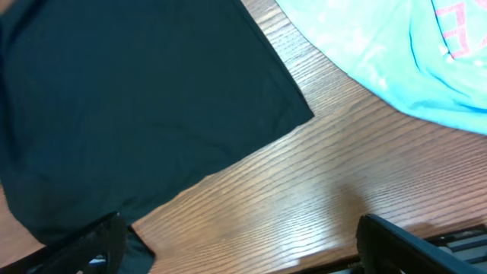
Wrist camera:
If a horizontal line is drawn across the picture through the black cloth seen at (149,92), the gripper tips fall below it.
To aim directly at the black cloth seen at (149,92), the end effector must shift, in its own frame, down.
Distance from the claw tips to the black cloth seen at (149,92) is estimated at 357 millimeters.
